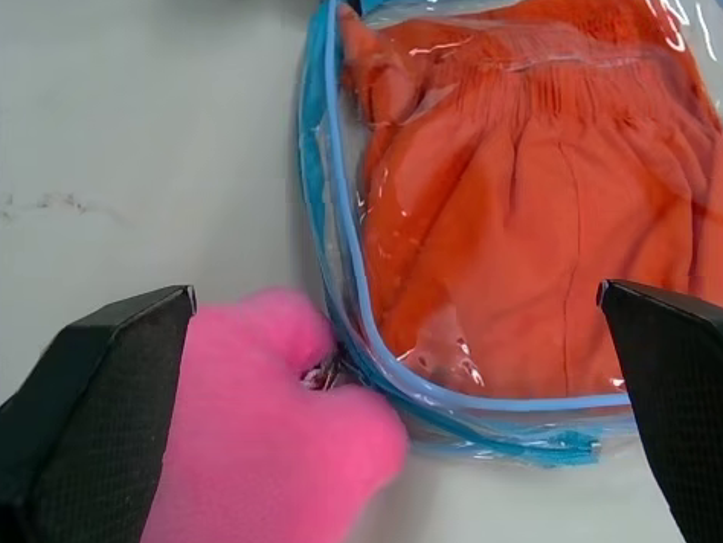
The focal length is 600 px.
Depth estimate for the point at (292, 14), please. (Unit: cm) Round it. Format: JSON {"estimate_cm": 30}
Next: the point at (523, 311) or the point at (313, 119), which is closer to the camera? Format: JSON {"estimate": "point at (523, 311)"}
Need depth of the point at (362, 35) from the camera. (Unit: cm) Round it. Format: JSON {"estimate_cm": 26}
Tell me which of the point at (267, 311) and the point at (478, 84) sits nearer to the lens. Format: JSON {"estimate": "point at (267, 311)"}
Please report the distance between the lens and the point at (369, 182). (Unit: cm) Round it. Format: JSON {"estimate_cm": 22}
